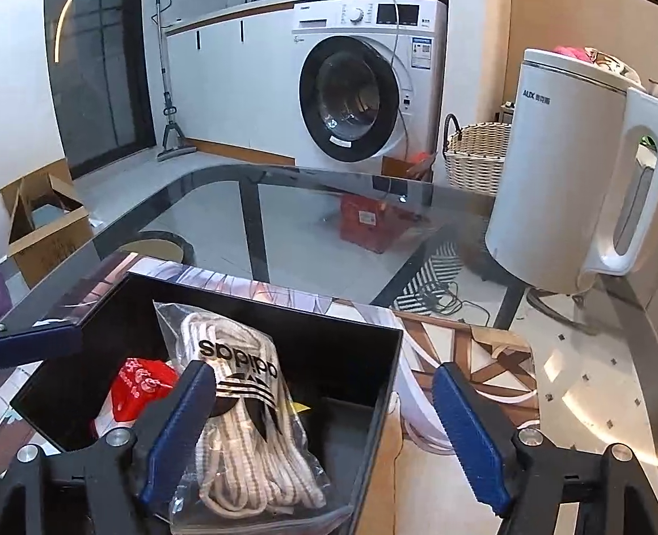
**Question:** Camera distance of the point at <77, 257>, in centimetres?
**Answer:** Approximately 35.9 centimetres.

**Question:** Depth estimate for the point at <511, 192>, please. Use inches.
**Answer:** 12.4 inches or so.

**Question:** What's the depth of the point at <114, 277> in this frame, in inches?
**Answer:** Looks like 12.5 inches.

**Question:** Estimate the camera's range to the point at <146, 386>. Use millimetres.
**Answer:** Looks like 147 millimetres.

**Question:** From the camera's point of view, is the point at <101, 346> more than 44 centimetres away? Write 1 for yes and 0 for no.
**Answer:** 0

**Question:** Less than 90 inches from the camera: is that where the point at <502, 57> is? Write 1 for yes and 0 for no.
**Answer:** 1

